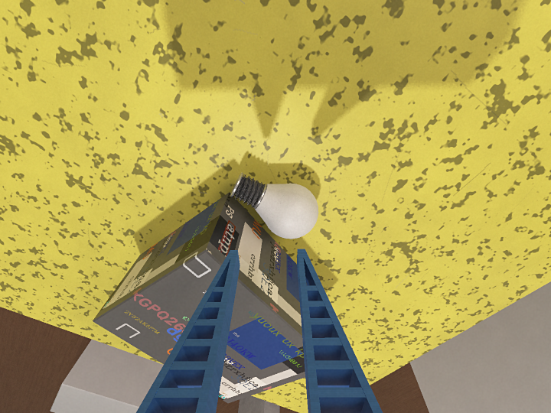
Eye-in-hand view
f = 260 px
the box at column 184, row 280 camera range	5.4 inches.
camera range to pixel column 418, row 191	6.8 inches.
Euclidean distance the box at column 184, row 280 to the bulb at column 279, row 206	2.5 inches.
